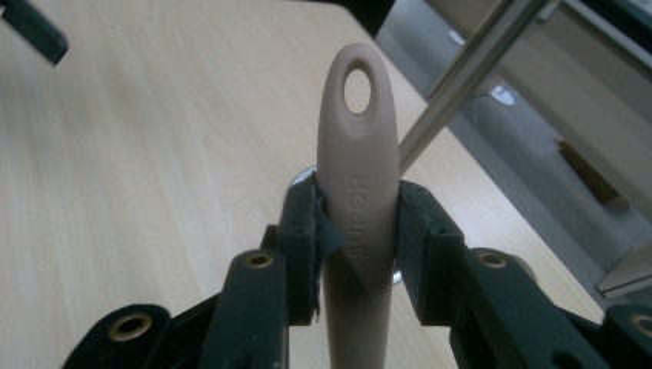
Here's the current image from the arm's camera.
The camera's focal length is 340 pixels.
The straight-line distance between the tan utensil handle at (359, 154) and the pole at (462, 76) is 13.4 cm.
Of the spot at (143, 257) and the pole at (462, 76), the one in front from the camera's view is the pole at (462, 76).
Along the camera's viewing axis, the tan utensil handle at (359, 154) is 9.3 cm out.
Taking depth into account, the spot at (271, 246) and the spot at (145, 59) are 38.2 cm apart.
